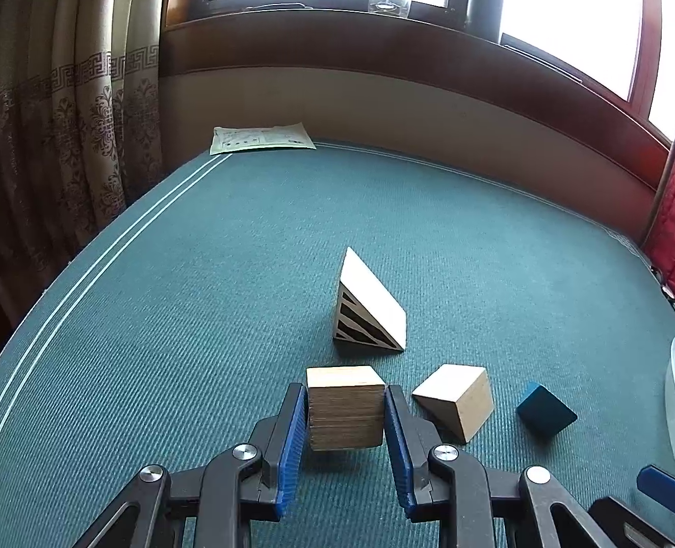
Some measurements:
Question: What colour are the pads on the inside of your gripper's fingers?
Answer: The pads on the inside of my gripper's fingers are blue.

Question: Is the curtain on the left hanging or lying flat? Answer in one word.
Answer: Hanging

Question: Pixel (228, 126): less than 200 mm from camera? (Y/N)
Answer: N

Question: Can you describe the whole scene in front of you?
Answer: My gripper is over a surface covered in ribbed teal fabric, with a wooden block between its fingers. A few other small blocks lie nearby, one of them with dark stripes on its side. Further back there is a flat, pale packet or piece of paper, a patterned curtain and a bright window with a brown frame.

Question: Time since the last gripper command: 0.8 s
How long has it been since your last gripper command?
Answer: 0.8 seconds

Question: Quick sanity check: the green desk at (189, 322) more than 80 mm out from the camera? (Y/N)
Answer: Y

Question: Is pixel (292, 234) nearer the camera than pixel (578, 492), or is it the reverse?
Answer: pixel (578, 492)

